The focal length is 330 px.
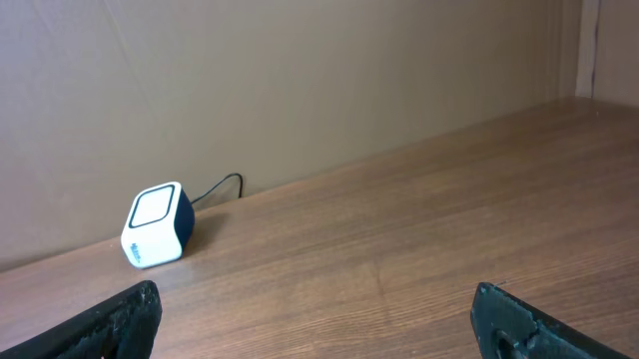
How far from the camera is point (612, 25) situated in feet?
1.741

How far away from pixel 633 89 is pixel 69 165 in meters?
0.985

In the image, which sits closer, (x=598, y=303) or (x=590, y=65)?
(x=598, y=303)

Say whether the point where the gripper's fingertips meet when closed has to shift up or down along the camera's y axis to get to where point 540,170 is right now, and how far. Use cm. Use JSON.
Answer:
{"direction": "up", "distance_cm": 4.7}

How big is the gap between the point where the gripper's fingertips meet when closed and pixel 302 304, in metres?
0.272

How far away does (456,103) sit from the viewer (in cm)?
61.1

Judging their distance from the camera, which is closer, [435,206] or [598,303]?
[598,303]

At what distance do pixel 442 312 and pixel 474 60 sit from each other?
47.5 centimetres

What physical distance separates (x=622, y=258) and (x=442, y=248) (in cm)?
15.1

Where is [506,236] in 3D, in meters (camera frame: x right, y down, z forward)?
(0.206, 0.063, 0.348)

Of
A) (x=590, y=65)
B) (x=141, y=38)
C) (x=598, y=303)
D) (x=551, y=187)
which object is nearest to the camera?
(x=598, y=303)

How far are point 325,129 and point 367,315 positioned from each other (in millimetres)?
377

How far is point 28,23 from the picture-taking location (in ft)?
1.632

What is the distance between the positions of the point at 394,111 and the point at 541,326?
22.50 inches

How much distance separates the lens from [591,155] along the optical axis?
0.434 m

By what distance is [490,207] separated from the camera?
1.306 feet

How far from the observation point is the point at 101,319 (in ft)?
0.230

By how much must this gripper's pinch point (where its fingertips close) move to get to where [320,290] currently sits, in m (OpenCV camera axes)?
(0.005, 0.090, 0.264)

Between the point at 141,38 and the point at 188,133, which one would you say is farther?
the point at 188,133

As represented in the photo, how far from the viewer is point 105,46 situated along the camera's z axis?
52.0 cm

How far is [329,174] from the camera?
62.1cm

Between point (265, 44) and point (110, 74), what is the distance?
265 millimetres

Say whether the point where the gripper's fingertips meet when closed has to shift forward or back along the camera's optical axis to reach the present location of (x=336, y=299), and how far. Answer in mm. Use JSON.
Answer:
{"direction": "forward", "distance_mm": 245}

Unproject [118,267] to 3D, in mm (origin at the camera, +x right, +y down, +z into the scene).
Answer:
(-334, 150, 541)

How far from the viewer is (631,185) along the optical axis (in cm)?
36.2

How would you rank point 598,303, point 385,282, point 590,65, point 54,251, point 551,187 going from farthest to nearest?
point 54,251 → point 590,65 → point 551,187 → point 385,282 → point 598,303

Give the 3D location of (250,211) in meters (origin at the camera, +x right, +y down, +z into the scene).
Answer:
(-0.119, 0.060, 0.580)
